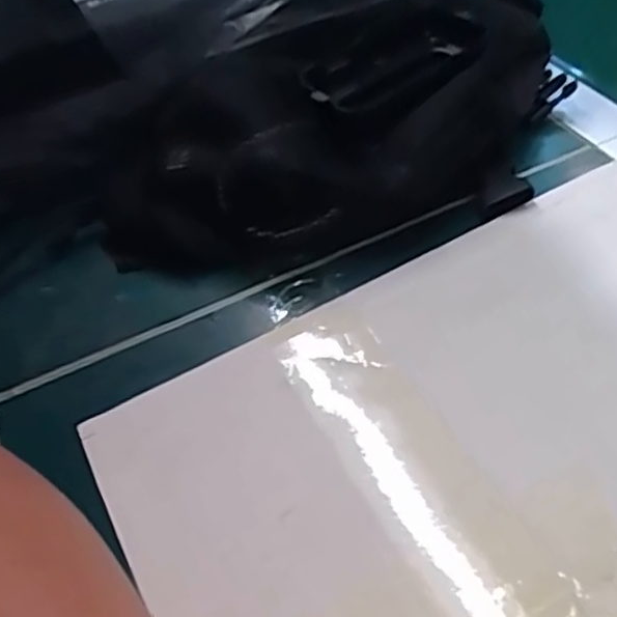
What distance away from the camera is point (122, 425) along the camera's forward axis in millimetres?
323

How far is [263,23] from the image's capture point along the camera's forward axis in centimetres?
43.1

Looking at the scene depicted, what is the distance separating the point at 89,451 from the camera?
1.042ft

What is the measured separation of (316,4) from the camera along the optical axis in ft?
1.443

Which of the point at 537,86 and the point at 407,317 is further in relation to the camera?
the point at 537,86

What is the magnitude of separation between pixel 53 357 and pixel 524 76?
29.8cm

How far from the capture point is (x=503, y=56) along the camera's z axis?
390 mm

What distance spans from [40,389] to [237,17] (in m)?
0.236

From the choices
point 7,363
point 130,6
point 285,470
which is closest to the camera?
point 285,470

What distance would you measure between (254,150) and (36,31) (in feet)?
0.447

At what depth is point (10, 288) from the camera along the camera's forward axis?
404 mm

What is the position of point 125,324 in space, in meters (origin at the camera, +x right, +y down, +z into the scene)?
(-0.089, 0.009, 0.368)

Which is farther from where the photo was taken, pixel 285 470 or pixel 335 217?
pixel 335 217

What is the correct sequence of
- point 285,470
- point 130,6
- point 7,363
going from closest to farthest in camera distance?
point 285,470 → point 7,363 → point 130,6

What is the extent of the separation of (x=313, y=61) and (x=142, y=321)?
18.2 centimetres

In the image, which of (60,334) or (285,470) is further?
(60,334)

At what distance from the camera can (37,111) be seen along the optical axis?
416 millimetres

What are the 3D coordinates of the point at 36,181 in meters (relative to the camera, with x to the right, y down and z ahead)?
(-0.145, -0.067, 0.415)

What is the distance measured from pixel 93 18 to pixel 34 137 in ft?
0.235

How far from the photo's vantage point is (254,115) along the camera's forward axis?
38.3 centimetres

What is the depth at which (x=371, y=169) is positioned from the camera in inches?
14.78

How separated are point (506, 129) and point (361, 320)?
0.488ft

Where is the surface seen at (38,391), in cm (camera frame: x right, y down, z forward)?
(-12.3, 4.0, 34.5)
